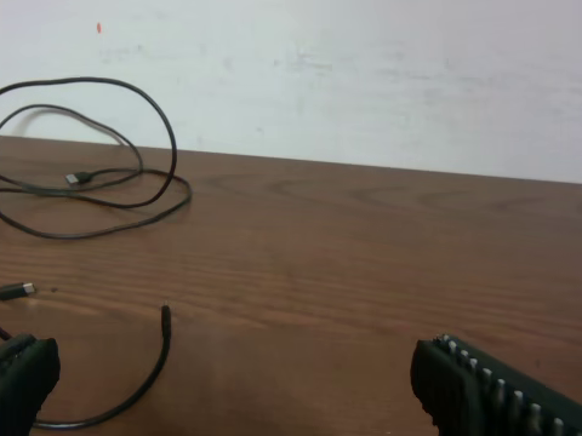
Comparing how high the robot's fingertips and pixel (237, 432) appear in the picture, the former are higher.
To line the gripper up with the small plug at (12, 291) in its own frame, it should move 7.3 in to the left and 4.9 in down.
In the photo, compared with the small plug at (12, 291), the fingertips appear lower.
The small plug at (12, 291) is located 11.6 in from the end effector's fingertips.
